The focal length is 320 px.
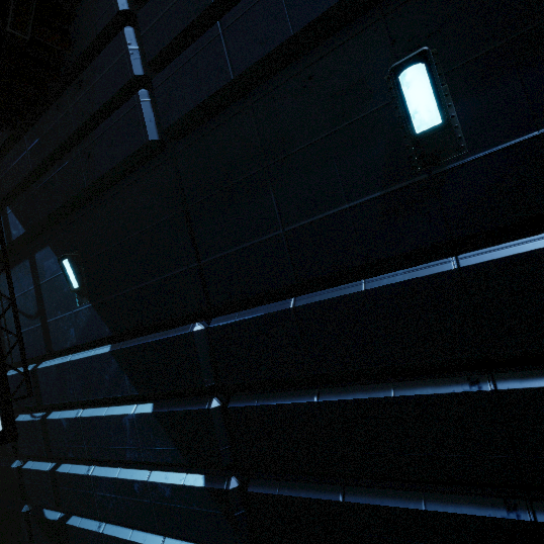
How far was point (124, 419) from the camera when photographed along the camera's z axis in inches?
190

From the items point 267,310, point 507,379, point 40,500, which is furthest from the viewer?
point 40,500

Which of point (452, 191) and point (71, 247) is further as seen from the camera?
point (71, 247)

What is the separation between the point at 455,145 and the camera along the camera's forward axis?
2593 millimetres

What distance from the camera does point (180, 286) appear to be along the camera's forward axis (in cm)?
437

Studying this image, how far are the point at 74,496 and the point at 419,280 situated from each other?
679 cm

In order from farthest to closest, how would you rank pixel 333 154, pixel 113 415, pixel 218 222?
pixel 113 415
pixel 218 222
pixel 333 154

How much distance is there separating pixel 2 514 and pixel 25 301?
4996mm

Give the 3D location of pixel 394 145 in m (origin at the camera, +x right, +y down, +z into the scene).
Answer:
(1.10, -1.13, 2.84)

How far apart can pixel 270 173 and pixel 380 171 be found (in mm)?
1192

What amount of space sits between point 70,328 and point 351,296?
533 cm

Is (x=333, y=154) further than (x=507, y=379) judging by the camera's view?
Yes

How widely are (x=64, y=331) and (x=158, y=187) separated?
3.51 meters

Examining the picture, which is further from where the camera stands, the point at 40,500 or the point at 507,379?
the point at 40,500

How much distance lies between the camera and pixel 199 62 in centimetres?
371

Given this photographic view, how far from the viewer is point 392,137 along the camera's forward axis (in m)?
2.85

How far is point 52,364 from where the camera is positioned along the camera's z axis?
19.4 ft

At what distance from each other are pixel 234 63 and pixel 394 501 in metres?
4.54

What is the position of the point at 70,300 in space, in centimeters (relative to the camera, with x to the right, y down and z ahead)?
(-357, 51, 587)

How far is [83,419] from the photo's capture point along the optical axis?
5439 millimetres

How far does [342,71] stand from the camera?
121 inches

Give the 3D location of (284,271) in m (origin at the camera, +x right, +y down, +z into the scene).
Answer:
(0.14, -0.01, 3.51)

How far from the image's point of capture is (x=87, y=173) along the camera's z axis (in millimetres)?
5001
